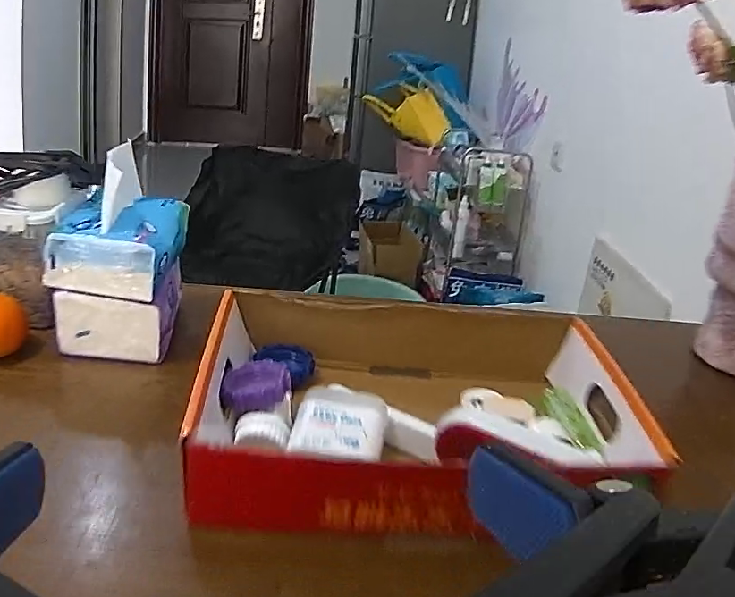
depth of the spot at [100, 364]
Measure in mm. 571 millimetres
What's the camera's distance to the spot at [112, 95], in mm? 3755 millimetres
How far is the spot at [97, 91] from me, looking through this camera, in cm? 359.8 centimetres
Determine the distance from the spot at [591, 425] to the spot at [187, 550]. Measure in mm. 339 millimetres
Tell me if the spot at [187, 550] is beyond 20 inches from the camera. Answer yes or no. no
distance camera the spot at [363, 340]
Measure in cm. 61.1 centimetres
